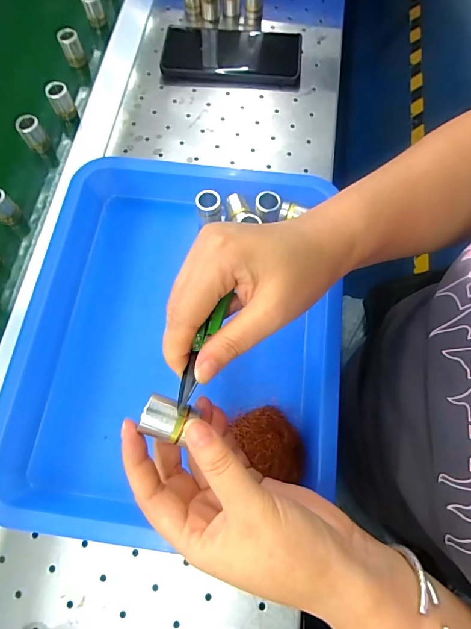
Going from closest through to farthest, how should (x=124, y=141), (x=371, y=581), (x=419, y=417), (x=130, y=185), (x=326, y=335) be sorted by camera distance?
(x=371, y=581) < (x=419, y=417) < (x=326, y=335) < (x=130, y=185) < (x=124, y=141)

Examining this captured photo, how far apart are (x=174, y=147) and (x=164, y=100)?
2.81 inches

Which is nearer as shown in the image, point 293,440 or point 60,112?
point 293,440

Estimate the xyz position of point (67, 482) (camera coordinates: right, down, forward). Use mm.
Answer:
(-132, 132, 271)

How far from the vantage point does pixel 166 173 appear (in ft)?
1.17

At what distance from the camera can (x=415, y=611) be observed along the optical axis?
17.0cm

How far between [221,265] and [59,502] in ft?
0.72

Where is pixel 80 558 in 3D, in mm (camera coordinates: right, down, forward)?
(-117, 183, 255)

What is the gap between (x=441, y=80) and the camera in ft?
4.81

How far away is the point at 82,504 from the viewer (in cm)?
25.9

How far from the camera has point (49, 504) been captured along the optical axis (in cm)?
25.2

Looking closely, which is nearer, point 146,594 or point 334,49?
point 146,594

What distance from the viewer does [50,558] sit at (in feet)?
0.84

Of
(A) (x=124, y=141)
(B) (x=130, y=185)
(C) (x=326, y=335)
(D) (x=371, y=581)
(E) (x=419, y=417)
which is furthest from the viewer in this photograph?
(A) (x=124, y=141)

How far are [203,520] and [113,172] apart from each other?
1.039 ft

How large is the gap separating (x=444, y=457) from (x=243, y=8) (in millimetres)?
572

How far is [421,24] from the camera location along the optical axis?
5.035ft

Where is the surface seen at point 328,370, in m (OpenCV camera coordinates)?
(0.079, 0.048, 0.304)

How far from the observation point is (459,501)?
0.19 metres

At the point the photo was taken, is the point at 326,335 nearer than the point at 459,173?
No

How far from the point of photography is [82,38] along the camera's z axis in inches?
19.32

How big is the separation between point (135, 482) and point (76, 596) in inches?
5.87

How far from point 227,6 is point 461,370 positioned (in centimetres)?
51.3
